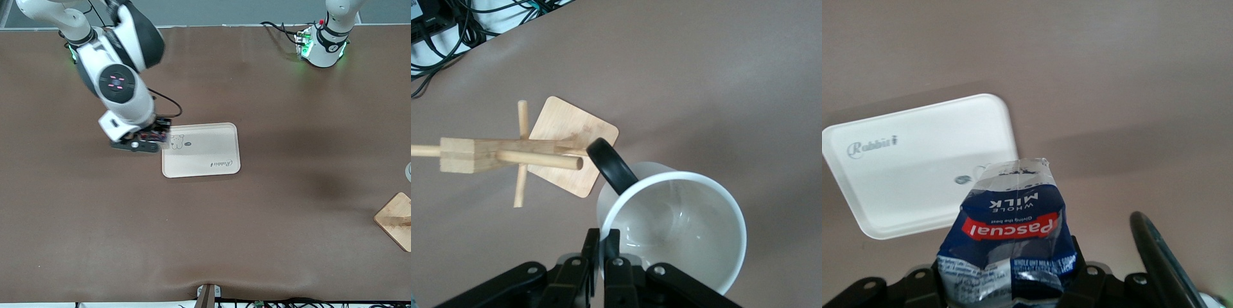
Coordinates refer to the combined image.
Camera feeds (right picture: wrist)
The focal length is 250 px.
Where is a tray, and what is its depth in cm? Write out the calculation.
Location: (919, 166)
Opposite edges: (839, 186), (1016, 149)
Size in the image = sqrt((1016 - 839)**2 + (186 - 149)**2) = 181 px
True size ~ 31.1 cm
Depth = focal length * true size / size in the image = 250 * 31.1 / 181 = 43.0 cm
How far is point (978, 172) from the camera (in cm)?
43.2
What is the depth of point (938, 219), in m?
0.458
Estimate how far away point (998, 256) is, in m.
0.124
